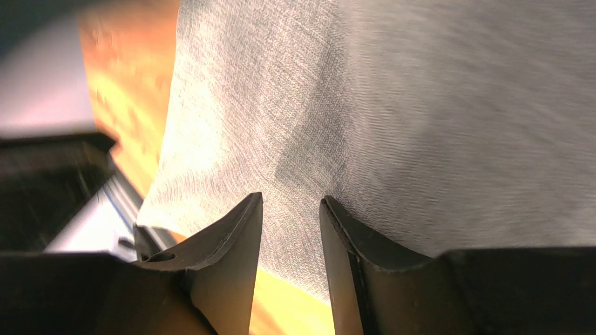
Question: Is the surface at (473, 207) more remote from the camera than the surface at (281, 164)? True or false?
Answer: false

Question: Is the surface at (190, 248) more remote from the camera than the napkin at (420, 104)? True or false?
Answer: false

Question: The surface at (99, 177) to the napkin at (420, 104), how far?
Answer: 0.110 metres

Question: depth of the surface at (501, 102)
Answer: 0.089 metres

